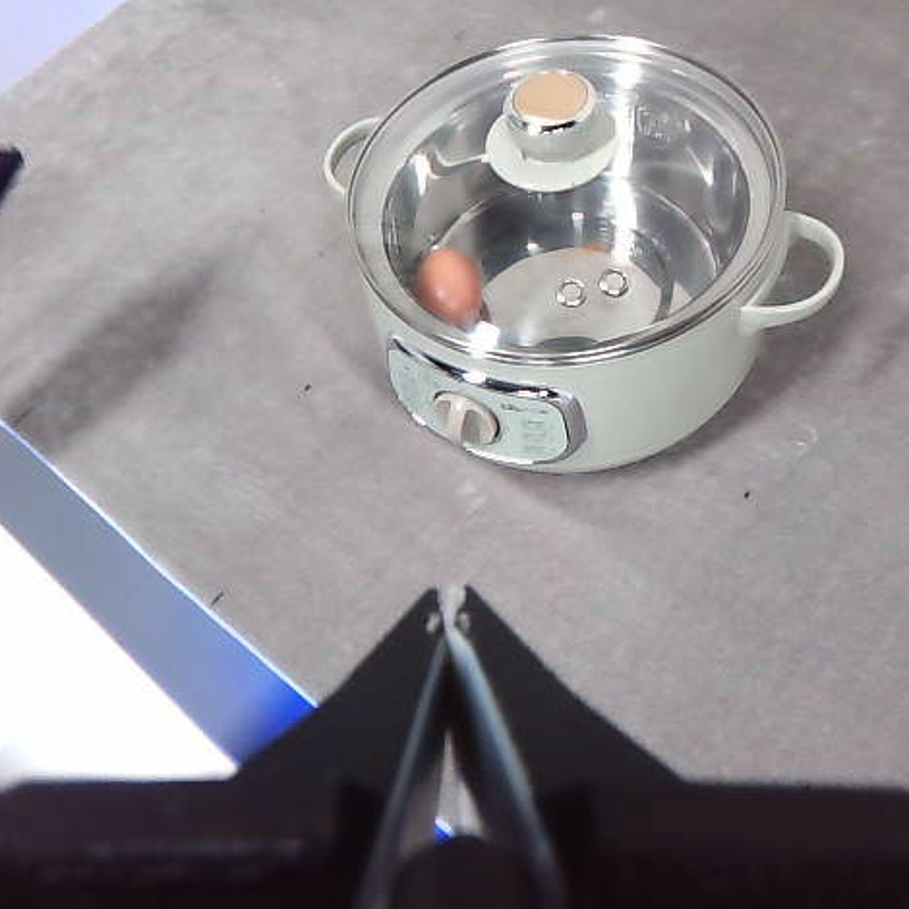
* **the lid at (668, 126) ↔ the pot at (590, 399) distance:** 0.19 m
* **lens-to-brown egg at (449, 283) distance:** 0.57 m
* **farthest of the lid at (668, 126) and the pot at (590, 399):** the lid
